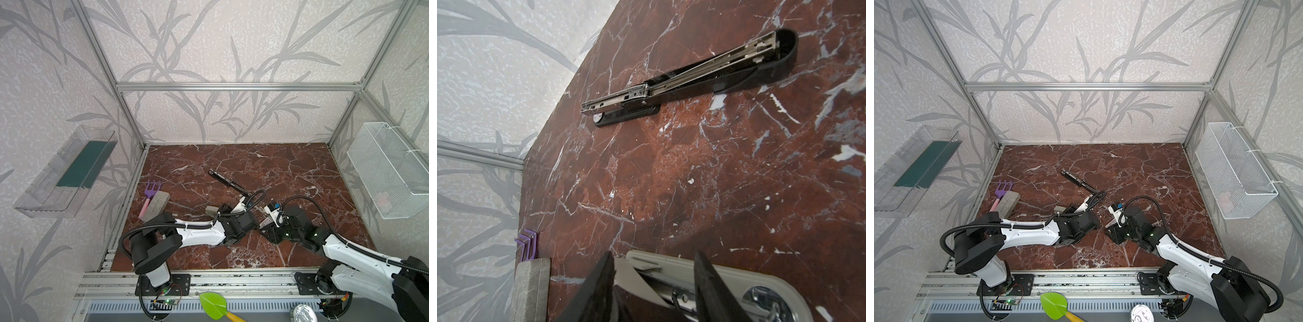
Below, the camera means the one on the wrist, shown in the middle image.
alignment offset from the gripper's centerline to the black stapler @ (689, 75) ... Right: 38 millimetres / up: 73 millimetres
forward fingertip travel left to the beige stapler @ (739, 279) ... 15 millimetres
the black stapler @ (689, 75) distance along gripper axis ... 131 millimetres
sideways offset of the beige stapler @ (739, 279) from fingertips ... Right: 60 millimetres
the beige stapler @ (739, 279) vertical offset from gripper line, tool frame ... Down: 39 millimetres
